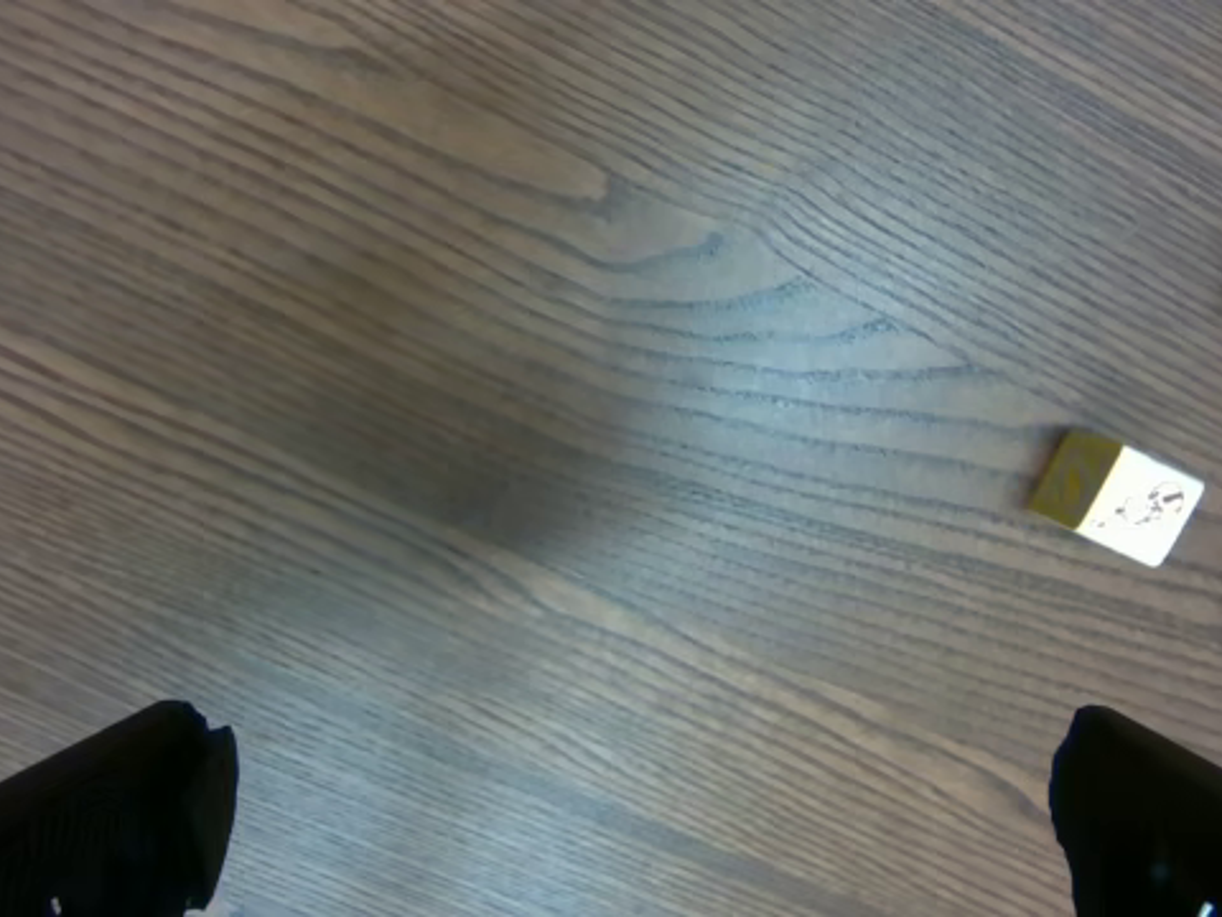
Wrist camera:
Hey, how wide's the animal cube located at (1111, 495)?
=> 1.1 in
Find the distance between the animal cube located at (1111, 495) and the camera.
=> 9.8 in
